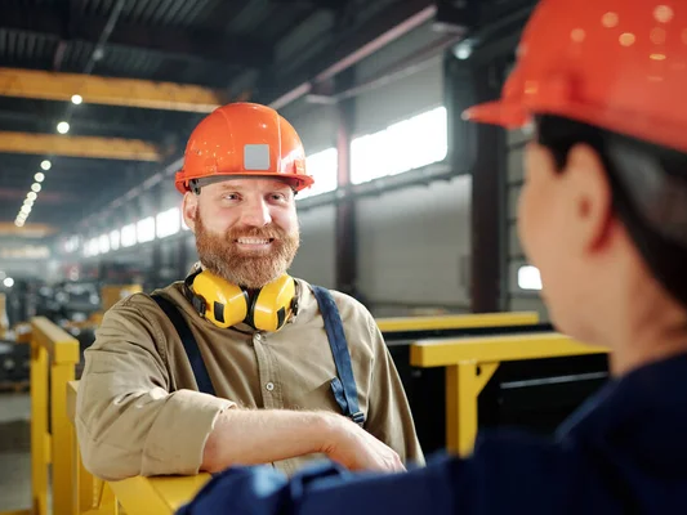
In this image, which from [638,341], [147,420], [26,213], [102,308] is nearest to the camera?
[638,341]

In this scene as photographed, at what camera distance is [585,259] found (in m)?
0.64

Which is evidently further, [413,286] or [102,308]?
[102,308]

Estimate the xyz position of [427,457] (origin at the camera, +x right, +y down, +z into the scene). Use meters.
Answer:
(0.34, 0.81, 2.40)

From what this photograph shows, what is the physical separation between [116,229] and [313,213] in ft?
62.8

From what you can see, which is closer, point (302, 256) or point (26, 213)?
point (302, 256)

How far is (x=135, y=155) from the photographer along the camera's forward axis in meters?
16.1

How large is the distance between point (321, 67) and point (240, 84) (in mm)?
5372

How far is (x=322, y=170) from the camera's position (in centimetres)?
1034

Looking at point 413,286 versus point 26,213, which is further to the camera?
point 26,213

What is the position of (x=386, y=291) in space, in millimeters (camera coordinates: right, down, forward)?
(638, 512, 8949)

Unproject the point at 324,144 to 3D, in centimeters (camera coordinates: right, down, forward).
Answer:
(-34, -199, 1055)

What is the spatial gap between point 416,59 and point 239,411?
21.4 ft

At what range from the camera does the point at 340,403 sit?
1.82 meters

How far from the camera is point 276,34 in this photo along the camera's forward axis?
1047cm

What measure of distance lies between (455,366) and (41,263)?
46868 mm

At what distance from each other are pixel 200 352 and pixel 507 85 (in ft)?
4.09

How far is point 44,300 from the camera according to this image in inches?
429

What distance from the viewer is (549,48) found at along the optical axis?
74 centimetres

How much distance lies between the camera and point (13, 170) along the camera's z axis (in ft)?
69.6

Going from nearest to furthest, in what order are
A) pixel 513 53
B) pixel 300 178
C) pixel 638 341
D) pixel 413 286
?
pixel 638 341 < pixel 300 178 < pixel 513 53 < pixel 413 286

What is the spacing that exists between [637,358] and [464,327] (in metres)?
2.62

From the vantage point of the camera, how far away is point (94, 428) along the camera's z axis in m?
1.42
